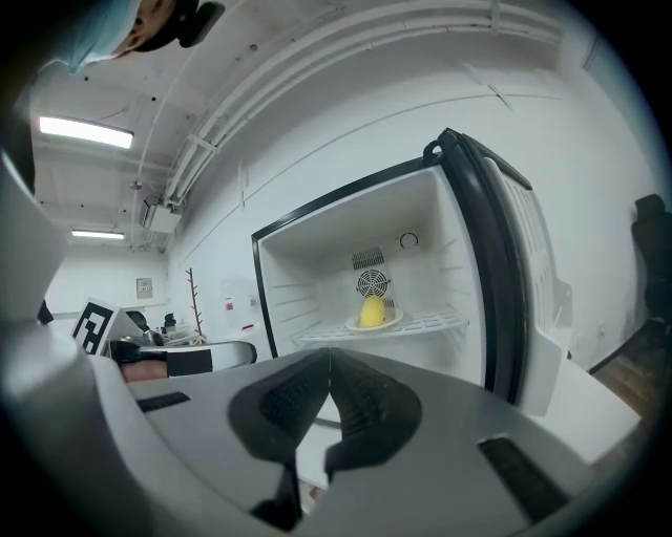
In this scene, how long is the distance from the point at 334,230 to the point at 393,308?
0.253m

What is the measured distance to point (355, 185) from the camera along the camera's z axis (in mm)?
238

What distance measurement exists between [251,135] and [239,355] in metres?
2.365

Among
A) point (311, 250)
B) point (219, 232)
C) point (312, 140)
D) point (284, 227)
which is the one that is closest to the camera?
point (284, 227)

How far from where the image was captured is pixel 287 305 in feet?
1.213

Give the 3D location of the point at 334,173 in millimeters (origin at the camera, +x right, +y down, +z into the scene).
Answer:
(23, -683, 1025)

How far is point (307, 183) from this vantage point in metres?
1.122

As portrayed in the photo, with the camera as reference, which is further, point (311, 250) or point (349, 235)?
point (311, 250)

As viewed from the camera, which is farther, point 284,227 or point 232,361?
point 284,227

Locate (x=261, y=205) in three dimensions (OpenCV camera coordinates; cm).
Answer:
(-63.2, -59.3, 132.8)

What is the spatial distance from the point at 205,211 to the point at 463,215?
2.735m

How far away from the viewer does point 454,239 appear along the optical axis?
0.204 metres

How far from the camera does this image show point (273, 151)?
1291 millimetres

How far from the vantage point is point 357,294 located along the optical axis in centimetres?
45.3

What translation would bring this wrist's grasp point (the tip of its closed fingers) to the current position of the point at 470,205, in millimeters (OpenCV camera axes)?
(178, -132, 43)

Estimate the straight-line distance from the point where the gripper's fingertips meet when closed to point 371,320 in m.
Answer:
0.194

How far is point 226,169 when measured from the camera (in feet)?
5.465

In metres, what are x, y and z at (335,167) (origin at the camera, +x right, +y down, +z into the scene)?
(0.031, -0.734, 1.020)

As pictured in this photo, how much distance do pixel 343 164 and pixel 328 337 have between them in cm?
111.9

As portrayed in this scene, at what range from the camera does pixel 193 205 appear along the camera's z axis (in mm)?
2130

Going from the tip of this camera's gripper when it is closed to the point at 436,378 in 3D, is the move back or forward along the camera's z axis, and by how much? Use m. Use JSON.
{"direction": "back", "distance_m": 0.047}

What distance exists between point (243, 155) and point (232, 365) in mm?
2242

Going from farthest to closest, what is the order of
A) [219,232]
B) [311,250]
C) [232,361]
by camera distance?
[219,232], [311,250], [232,361]

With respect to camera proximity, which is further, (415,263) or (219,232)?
(219,232)

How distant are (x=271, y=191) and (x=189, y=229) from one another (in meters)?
2.095

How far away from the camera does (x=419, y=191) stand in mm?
231

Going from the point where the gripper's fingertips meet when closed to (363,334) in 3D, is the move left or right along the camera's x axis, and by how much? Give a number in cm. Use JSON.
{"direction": "right", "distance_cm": 6.8}
